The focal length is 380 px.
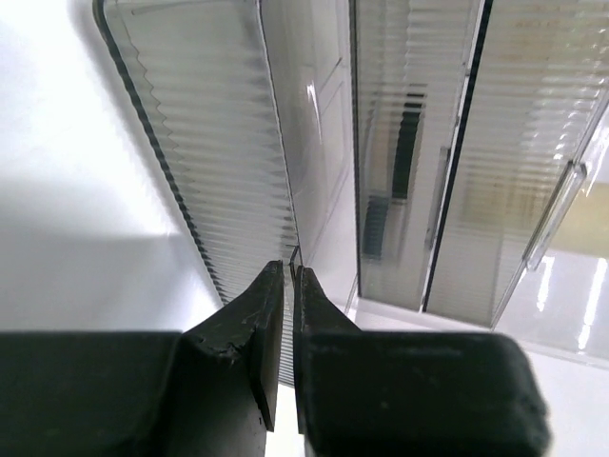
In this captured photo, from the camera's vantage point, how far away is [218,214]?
0.455ft

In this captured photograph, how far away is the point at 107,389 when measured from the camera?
0.03m

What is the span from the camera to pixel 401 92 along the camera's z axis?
6.60 inches

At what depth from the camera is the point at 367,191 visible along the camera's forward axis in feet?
0.73

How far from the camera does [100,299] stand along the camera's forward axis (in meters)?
0.12

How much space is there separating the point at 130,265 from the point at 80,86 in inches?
2.37

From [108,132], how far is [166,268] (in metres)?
0.06

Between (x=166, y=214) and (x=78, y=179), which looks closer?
(x=78, y=179)

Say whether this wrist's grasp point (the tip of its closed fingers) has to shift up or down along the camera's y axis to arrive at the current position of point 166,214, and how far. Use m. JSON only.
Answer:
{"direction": "up", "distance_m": 0.023}

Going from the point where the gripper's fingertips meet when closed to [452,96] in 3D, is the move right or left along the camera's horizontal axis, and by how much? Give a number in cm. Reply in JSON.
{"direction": "right", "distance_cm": 7.0}

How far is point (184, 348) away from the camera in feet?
0.13

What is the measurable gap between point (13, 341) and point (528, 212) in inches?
8.28

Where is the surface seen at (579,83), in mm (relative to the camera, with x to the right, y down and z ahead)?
(105, -57, 141)

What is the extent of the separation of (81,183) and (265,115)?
0.190ft

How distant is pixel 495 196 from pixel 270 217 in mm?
125

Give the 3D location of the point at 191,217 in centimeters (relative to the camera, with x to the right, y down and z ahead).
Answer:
(-4.4, -0.6, 14.7)

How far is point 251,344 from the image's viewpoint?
72 mm

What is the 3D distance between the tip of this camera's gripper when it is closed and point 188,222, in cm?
4.6

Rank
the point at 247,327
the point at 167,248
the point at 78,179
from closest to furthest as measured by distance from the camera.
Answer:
1. the point at 247,327
2. the point at 78,179
3. the point at 167,248

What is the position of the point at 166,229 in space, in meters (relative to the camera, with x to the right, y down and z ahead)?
(-0.054, -0.001, 0.146)

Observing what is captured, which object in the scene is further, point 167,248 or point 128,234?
point 167,248

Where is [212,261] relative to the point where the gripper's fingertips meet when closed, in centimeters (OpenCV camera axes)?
(-3.5, -0.4, 1.6)

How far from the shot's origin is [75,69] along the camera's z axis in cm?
10.0

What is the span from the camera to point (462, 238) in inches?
8.64

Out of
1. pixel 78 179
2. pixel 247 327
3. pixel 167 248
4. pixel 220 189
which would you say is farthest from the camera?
pixel 167 248

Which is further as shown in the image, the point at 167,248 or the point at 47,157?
the point at 167,248

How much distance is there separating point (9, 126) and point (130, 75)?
0.04m
